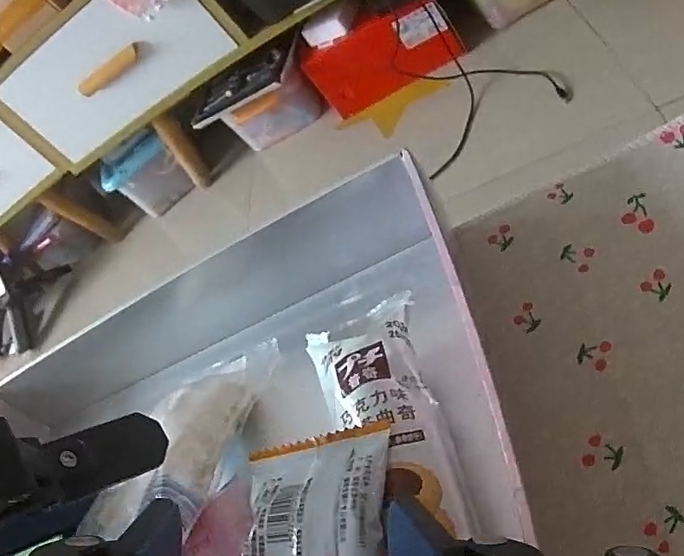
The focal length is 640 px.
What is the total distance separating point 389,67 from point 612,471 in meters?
0.857

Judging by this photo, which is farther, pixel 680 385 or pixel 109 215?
pixel 109 215

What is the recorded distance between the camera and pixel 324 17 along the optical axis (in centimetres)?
91.8

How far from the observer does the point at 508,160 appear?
0.762m

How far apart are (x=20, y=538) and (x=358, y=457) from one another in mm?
96

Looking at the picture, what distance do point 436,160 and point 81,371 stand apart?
0.619 metres

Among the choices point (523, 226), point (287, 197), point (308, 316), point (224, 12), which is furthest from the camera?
point (287, 197)

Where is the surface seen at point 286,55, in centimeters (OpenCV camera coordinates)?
(-8.0, -34.2, 95.2)

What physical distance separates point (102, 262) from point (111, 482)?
1.133 m

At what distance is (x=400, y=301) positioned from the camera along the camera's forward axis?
0.756 feet

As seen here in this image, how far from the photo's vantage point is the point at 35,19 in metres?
0.848

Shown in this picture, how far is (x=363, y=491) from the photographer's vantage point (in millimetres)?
169

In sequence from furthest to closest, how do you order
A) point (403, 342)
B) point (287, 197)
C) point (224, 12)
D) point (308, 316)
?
point (287, 197), point (224, 12), point (308, 316), point (403, 342)

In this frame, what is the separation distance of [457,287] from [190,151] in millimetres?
972

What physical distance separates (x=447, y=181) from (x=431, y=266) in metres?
0.562

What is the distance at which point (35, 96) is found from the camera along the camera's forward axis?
929mm

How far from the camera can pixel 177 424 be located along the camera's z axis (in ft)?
0.765

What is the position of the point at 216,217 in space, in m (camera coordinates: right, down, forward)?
(-0.205, -0.101, 1.054)

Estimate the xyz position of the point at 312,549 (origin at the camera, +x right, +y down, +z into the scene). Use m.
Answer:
(-0.007, 0.073, 0.164)

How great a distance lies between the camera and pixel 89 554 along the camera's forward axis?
8.3 cm

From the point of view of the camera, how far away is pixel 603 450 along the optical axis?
17.9 cm

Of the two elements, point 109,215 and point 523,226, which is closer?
point 523,226

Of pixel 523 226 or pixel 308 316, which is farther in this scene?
pixel 308 316
